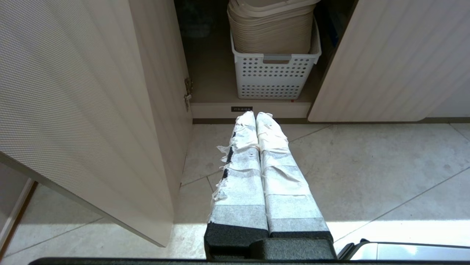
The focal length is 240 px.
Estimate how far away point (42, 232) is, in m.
0.672
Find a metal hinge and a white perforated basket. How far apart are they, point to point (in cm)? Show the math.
Metal hinge: at (188, 82), depth ≈ 74.9 cm
White perforated basket: at (271, 74), depth ≈ 75.1 cm
Offset across the image ≈ 26.4 cm
Depth offset = 75.1 - 74.9 = 0.2 cm
Distance = √(offset across the image² + depth offset²) = √(26.4² + 0.2²) = 26.4 cm
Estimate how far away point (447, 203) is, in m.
0.729
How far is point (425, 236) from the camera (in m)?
0.674
